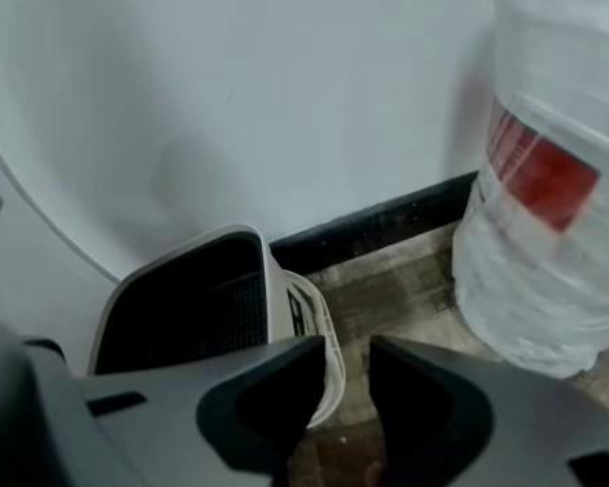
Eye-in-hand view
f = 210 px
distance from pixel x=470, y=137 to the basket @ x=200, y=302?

around 457 mm

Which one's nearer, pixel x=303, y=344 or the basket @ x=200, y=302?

pixel x=303, y=344

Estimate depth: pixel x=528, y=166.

around 86 mm

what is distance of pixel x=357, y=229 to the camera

around 323 mm

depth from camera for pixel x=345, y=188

around 275 mm

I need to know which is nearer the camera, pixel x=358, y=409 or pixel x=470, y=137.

pixel x=470, y=137

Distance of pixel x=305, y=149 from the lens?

around 230 mm

